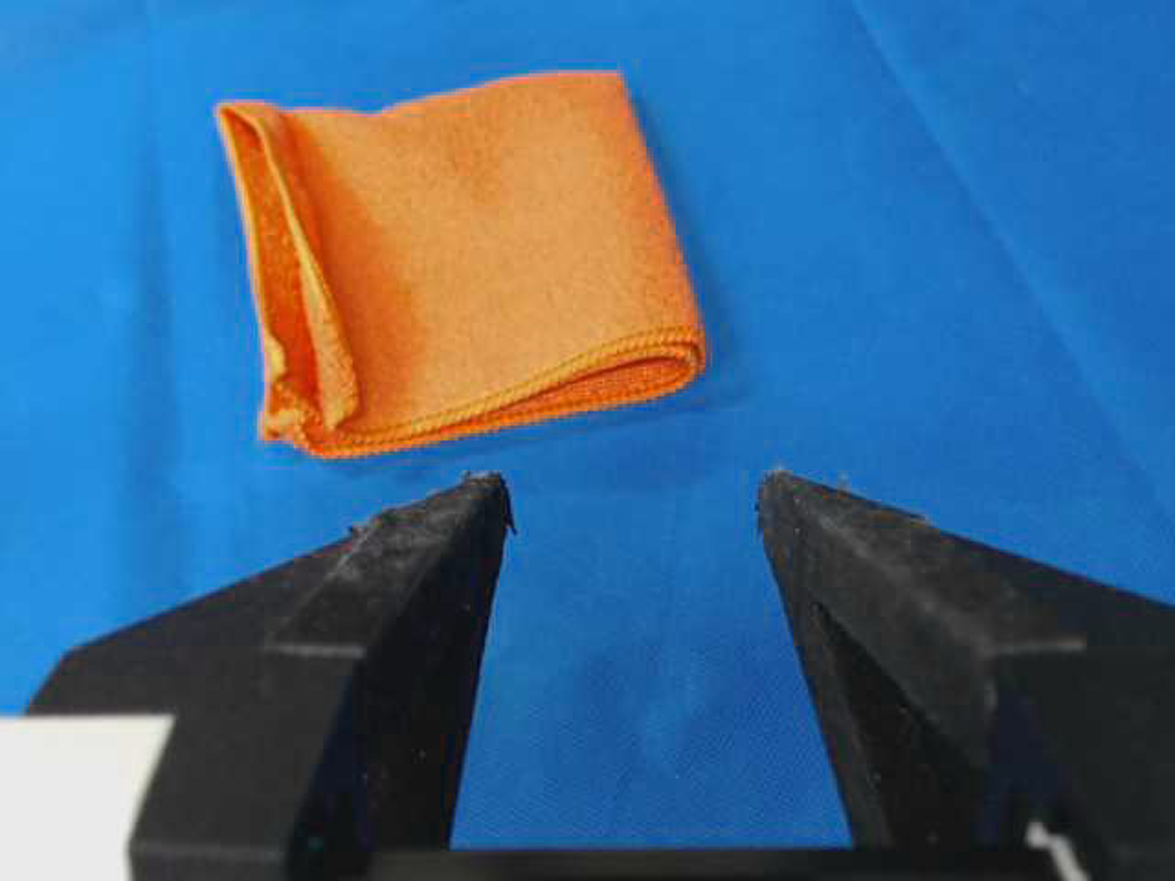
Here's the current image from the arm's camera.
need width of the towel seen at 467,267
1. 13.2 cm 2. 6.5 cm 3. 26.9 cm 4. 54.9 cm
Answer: 1.
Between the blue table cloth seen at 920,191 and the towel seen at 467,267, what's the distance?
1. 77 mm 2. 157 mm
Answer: 2.
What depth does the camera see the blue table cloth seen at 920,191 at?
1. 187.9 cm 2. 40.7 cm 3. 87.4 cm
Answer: 2.
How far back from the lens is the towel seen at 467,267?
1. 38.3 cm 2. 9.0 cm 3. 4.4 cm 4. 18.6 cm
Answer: 1.
